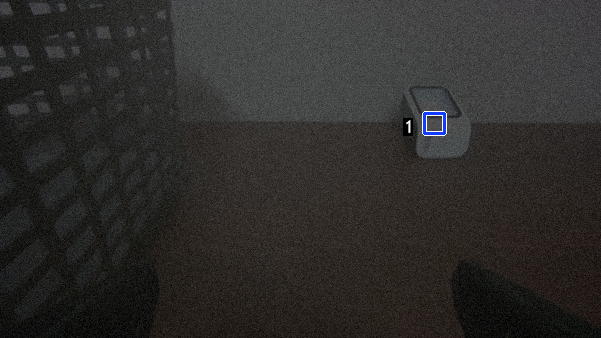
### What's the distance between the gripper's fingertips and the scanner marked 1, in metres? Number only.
0.443

